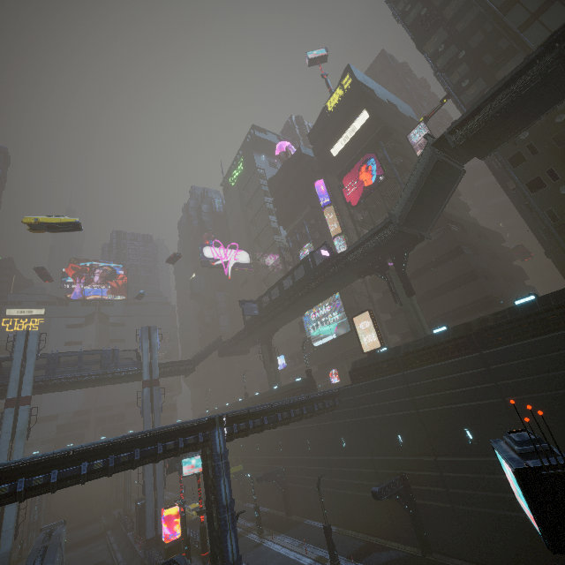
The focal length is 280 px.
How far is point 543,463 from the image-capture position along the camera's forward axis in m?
5.90

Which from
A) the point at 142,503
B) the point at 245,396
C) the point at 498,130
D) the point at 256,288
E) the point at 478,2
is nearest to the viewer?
the point at 498,130

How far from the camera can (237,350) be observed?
54.5 m

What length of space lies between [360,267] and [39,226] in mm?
32067

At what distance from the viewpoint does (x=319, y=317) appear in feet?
152

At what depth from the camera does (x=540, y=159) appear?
23828 mm

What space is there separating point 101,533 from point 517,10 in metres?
88.6

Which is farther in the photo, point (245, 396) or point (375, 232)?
point (245, 396)

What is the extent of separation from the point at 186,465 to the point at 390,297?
94.4 ft

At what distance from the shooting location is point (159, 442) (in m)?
18.8

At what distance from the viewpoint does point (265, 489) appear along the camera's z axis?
3838cm

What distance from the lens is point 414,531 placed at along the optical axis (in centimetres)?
2134

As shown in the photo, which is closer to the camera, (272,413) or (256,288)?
(272,413)

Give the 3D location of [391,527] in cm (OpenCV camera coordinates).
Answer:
(884, 1986, 2291)

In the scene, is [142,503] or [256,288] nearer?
[142,503]

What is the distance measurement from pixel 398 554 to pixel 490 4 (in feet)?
159

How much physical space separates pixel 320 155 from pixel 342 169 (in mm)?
6132

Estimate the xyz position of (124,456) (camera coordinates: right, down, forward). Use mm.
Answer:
(-9587, 10608, 17188)

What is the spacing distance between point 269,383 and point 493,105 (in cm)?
4046

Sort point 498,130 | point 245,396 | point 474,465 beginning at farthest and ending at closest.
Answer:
1. point 245,396
2. point 498,130
3. point 474,465

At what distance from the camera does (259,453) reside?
4016 centimetres

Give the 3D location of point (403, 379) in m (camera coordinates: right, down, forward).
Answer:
(9.65, 7.69, 22.47)

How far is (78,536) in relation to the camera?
165 feet
